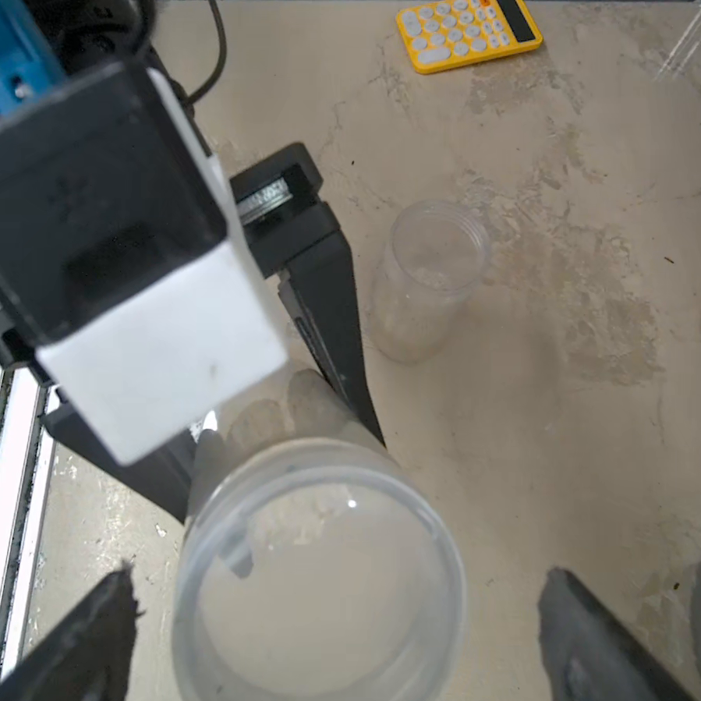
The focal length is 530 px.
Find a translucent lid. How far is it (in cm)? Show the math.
Location: (323, 578)
Edges: (176, 594), (463, 617)
Size in the image = √((463 − 176)² + (617 − 594)²) = 288 px
Actual size ≈ 5.3 cm
Distance = focal length × actual size / size in the image = 530 × 5.3 / 288 = 9.8 cm
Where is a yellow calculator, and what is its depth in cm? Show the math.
Location: (468, 29)
Edges: (405, 43), (529, 15)
Size in the image = √((529 − 405)² + (43 − 15)²) = 127 px
Actual size ≈ 14.0 cm
Distance = focal length × actual size / size in the image = 530 × 14.0 / 127 = 58.4 cm
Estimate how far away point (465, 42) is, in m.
0.556
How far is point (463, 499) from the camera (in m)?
0.388
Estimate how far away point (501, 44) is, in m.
0.553
